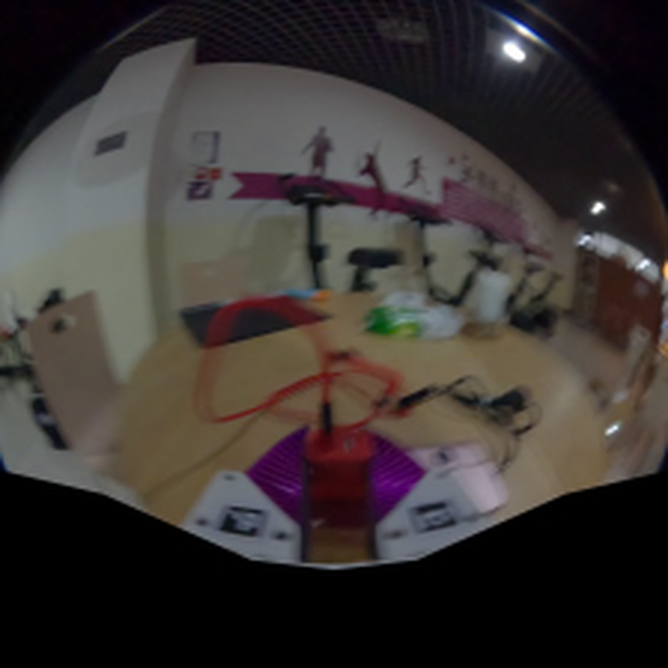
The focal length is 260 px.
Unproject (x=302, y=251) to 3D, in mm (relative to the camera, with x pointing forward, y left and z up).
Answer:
(2070, 261, 667)

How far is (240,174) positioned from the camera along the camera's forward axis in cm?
159.7

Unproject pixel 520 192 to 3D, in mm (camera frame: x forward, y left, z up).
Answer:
(3163, -3286, 2486)

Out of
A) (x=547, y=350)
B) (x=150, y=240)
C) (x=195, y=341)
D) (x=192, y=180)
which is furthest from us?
(x=192, y=180)

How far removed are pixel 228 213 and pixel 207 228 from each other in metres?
0.191

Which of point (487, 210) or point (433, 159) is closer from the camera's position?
point (433, 159)

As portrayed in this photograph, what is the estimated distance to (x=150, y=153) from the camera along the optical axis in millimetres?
887

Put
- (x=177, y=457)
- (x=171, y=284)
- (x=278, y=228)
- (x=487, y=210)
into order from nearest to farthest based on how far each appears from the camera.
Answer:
1. (x=177, y=457)
2. (x=171, y=284)
3. (x=278, y=228)
4. (x=487, y=210)

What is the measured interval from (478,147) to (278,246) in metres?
3.091

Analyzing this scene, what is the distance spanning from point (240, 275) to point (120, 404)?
1187mm

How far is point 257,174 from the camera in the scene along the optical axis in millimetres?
1655

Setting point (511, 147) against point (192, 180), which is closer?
point (192, 180)

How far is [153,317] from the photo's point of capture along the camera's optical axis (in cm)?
132.3

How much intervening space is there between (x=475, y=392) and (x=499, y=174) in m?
4.186

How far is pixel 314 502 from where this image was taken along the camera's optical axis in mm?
149

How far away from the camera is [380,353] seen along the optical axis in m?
0.457

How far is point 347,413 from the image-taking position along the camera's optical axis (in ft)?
0.967

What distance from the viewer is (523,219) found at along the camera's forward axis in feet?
11.167

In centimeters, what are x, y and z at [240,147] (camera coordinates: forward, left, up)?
(149.7, 71.2, 140.1)

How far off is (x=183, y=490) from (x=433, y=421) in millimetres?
275

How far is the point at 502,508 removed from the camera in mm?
152

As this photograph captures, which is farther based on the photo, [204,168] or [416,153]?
[416,153]

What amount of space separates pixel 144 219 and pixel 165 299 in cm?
73.6
